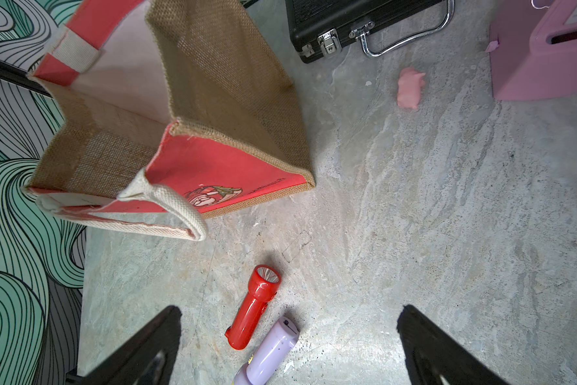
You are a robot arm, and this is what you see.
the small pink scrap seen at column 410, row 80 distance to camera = 27.5 cm
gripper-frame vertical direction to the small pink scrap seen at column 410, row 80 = up
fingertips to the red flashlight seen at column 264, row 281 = 23.1 cm
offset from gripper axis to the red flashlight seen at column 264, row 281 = 2.9 cm to the left, 15.8 cm down
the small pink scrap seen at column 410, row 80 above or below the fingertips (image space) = above
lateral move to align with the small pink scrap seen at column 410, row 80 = 15.6 cm to the right
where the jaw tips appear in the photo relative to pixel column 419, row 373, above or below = above
